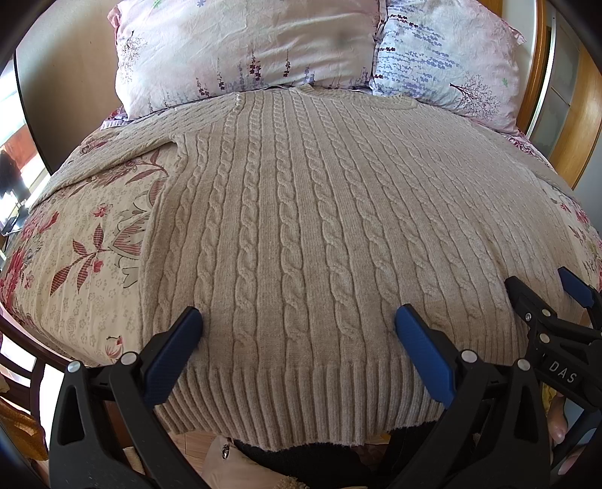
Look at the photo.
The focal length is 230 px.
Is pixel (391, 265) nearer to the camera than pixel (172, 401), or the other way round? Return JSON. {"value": "pixel (172, 401)"}
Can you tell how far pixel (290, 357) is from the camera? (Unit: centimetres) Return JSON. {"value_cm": 9.9}
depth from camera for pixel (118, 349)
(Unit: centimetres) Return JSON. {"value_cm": 9.9}
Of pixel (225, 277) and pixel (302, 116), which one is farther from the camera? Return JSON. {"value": "pixel (302, 116)"}
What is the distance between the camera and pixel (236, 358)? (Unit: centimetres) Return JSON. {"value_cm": 9.8}
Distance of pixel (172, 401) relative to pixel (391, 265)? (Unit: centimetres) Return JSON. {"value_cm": 14.3}
